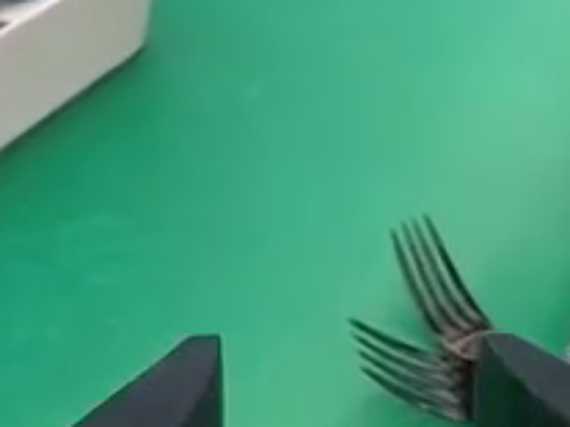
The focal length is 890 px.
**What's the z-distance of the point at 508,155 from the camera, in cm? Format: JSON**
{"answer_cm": 39.2}

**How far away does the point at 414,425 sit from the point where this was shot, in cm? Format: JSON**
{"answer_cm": 28.8}

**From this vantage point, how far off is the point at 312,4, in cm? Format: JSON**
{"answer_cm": 46.8}

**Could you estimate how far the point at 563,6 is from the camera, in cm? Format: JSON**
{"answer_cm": 49.0}

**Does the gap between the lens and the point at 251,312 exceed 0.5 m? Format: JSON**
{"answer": false}

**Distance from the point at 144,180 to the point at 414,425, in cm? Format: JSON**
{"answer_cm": 14.7}

